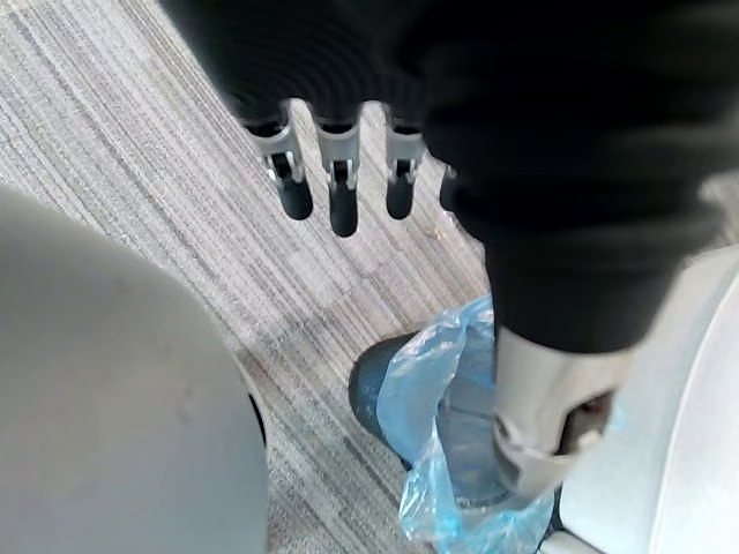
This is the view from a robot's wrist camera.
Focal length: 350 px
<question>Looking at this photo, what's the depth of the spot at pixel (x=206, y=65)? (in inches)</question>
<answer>~3.1 inches</answer>
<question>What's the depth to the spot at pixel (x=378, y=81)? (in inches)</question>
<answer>~2.7 inches</answer>
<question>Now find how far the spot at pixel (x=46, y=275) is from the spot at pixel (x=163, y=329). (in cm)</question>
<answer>~3.7 centimetres</answer>
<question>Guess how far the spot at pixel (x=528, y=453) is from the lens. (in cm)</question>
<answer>~9.1 centimetres</answer>
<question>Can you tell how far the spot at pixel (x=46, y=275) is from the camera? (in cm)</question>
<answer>~10.1 centimetres</answer>
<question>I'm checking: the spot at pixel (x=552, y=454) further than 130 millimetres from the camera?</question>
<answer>No</answer>
